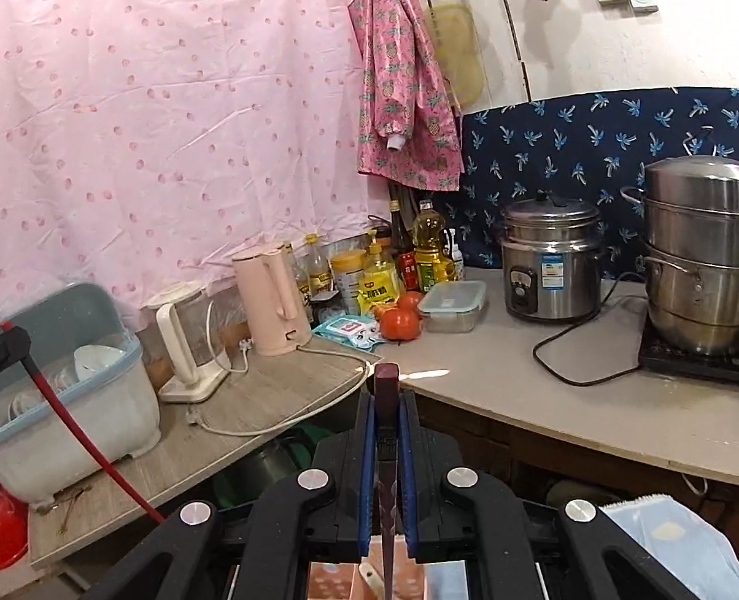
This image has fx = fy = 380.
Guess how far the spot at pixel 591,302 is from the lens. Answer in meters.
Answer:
Somewhere near 0.77 m.
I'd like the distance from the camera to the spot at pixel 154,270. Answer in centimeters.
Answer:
I'd say 78 cm.
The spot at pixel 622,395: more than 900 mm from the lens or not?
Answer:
no
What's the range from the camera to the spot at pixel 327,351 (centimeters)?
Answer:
It's about 84 cm away.
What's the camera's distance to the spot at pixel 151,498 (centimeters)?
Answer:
Depth: 46 cm.
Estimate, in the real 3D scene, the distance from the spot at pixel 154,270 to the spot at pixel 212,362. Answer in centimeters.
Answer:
I'd say 25 cm.
